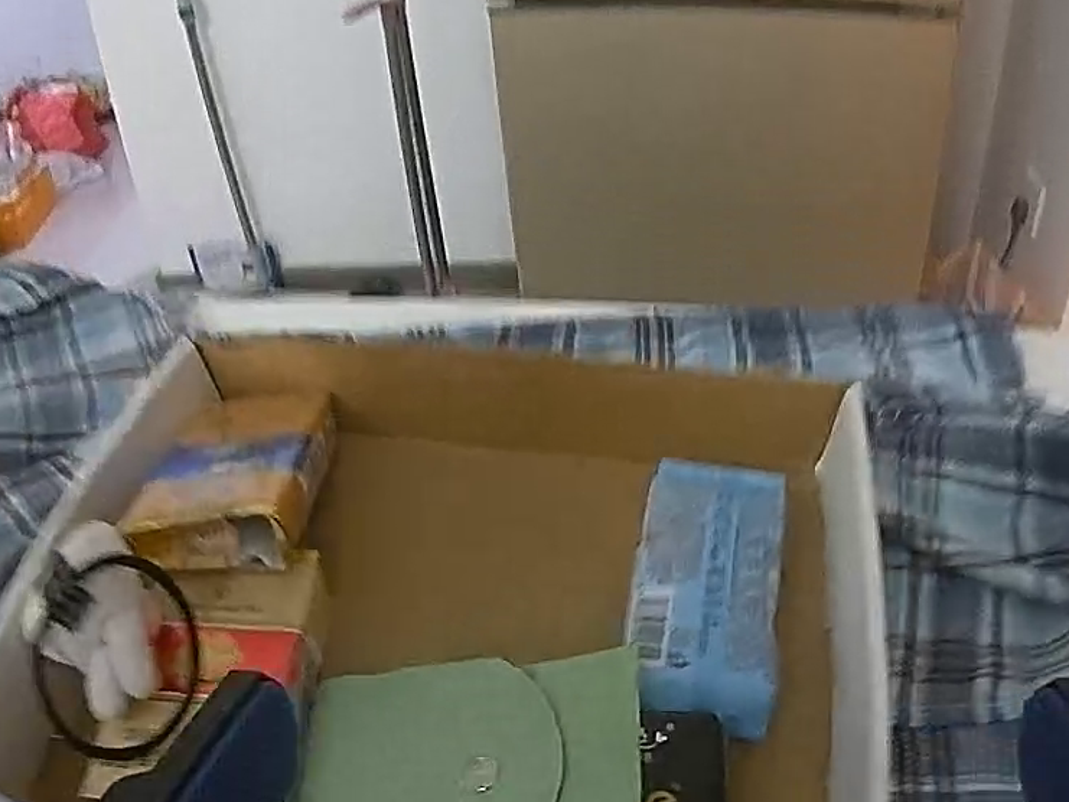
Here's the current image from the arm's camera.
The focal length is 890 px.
Query: If sunlight bounced off a mirror at the green felt pouch and landed on the yellow-blue packet at pixel 237,476, which way in the frame would the reflected light travel, left or right?
Result: Left
Query: From the camera's view, does putting your hand on the right side of the yellow-blue packet at pixel 237,476 and pushing move the yellow-blue packet at pixel 237,476 toward the blue tissue pack?
Result: No
Query: From the camera's viewpoint, should the green felt pouch be moved left or right to close the sideways gap to the blue tissue pack?
Result: Right
Query: If a loop walks image rows from top to bottom, which of the yellow-blue packet at pixel 237,476 or the green felt pouch does it hit last?
Result: The green felt pouch
